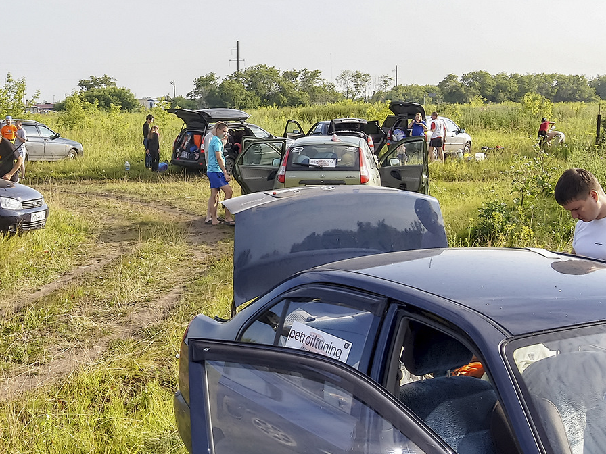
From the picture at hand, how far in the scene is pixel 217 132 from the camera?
42.9 feet

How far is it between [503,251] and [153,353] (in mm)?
3849

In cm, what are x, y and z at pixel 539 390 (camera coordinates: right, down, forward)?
(72, 50, 254)

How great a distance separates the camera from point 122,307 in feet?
27.2

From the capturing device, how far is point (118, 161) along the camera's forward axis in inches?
909

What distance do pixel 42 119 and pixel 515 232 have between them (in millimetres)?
31072

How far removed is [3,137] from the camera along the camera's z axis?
505 inches

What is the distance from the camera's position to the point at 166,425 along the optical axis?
5094 mm

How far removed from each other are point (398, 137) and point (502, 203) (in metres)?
8.33

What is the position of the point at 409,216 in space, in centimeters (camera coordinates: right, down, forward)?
(71, -8, 530)

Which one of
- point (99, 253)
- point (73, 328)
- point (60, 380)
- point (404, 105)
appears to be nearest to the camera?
point (60, 380)

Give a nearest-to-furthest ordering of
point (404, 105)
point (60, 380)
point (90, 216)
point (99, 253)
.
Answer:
point (60, 380) < point (99, 253) < point (90, 216) < point (404, 105)

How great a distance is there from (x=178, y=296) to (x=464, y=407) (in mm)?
6048

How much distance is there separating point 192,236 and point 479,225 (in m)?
4.43

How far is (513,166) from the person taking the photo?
1249 centimetres

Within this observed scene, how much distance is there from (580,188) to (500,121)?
36020 millimetres

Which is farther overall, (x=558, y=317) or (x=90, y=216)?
(x=90, y=216)

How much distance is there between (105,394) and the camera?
571 cm

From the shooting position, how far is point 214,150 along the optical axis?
42.0ft

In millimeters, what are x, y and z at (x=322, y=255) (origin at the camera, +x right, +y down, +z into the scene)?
(114, 181, 5123)

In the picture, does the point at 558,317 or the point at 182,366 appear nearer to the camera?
the point at 558,317

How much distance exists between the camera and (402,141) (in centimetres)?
1269

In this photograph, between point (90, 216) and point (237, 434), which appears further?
point (90, 216)
